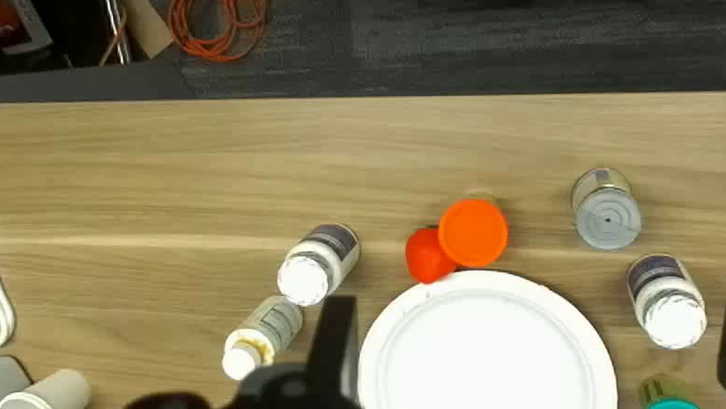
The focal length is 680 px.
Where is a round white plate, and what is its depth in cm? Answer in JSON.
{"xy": [486, 365], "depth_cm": 59.2}
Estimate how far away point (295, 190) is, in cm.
58.1
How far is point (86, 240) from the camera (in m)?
0.634
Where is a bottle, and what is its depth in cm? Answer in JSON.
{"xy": [317, 266], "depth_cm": 50.4}
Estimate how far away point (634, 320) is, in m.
0.557
